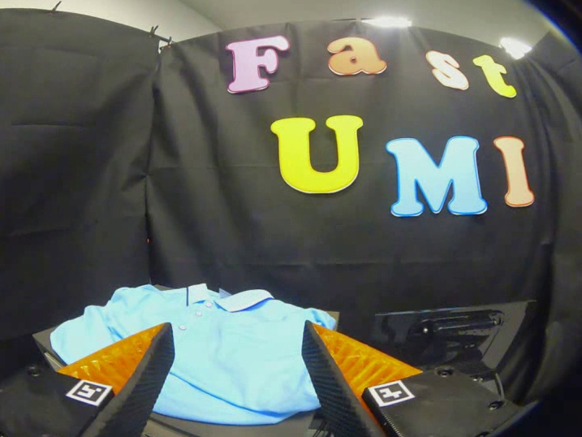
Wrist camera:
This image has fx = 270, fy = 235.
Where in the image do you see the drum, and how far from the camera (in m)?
I don't see any drum in this image.
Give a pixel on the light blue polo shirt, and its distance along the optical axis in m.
[226, 354], 0.250 m
